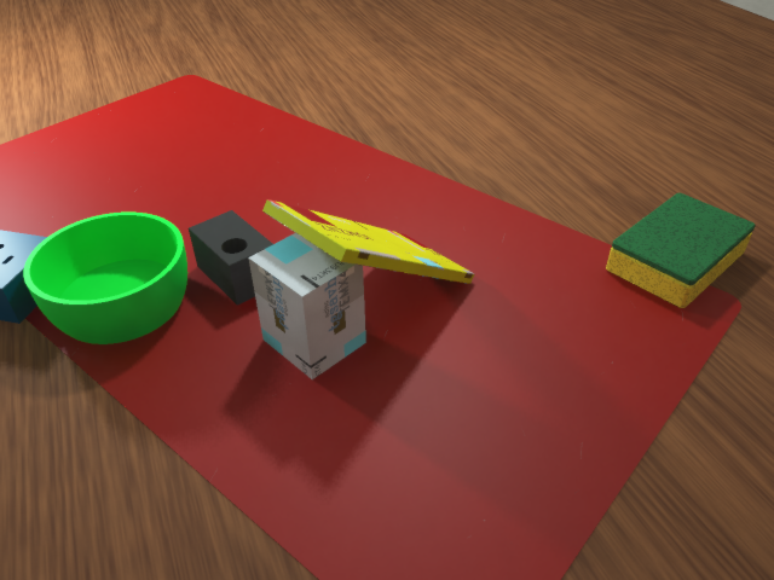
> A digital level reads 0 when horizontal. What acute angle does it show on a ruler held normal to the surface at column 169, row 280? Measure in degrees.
1 degree.
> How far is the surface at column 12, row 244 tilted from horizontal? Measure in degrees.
0 degrees.
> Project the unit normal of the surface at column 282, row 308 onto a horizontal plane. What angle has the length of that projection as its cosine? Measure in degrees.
0 degrees.
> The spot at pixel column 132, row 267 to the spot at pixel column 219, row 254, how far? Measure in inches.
3.4in.
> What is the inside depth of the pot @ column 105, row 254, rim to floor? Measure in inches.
1.5in.
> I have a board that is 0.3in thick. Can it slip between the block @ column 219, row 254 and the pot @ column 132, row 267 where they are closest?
Yes.
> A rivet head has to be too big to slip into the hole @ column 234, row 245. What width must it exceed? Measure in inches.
0.7in.
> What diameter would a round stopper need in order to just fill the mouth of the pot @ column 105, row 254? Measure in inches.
3.9in.
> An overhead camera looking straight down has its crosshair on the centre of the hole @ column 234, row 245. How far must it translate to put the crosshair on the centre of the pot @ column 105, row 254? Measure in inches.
3.5in.
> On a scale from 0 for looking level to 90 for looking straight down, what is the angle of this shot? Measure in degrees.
40 degrees.
